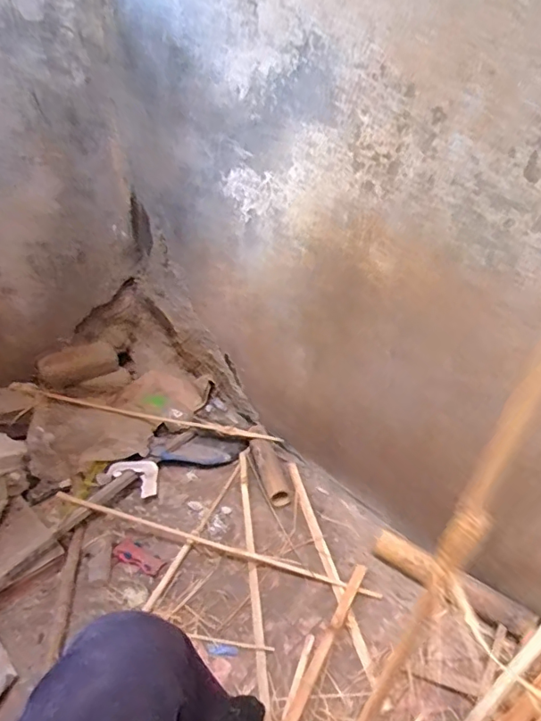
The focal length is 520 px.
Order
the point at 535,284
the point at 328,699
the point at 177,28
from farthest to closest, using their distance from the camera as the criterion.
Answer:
1. the point at 177,28
2. the point at 328,699
3. the point at 535,284

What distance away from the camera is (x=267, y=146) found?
103.4cm

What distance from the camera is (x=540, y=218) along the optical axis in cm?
71.4

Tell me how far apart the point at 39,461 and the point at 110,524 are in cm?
30.4

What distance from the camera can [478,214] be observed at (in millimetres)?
776

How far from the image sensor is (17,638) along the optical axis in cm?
98.7

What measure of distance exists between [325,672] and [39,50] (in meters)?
1.423

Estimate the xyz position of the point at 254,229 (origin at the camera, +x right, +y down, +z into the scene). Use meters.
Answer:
(-0.033, -0.285, 1.156)

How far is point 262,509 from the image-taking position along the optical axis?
1.245 metres

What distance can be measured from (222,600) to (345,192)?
0.839 metres

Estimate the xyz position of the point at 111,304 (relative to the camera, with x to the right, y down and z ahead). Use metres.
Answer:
(-0.470, -0.163, 1.567)

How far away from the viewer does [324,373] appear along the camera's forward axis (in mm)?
1191

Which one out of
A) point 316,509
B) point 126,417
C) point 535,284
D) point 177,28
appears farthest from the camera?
point 126,417

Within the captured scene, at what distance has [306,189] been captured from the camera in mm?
1008

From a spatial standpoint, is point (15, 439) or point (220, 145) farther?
point (15, 439)

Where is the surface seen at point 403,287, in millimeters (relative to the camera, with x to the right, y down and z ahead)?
(238, -129, 926)

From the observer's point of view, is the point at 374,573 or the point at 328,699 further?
the point at 374,573

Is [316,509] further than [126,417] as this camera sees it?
No

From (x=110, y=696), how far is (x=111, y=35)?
4.155ft

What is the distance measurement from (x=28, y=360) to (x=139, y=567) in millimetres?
682

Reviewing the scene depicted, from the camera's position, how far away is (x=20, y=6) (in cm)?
113.5

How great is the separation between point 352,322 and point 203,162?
0.508 meters

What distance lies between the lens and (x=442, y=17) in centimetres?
70.2
